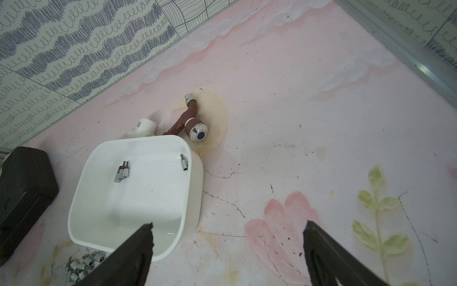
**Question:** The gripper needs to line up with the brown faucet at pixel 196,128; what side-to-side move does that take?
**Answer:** Best guess: 5.7 centimetres left.

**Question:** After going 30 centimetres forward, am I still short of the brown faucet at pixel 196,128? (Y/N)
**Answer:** N

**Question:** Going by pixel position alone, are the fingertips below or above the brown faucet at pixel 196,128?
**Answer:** The fingertips appear below the brown faucet at pixel 196,128 in the picture.

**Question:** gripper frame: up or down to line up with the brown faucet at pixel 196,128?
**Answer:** Shift down.

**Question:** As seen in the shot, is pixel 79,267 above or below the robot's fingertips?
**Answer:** In the shot, pixel 79,267 is below the robot's fingertips.

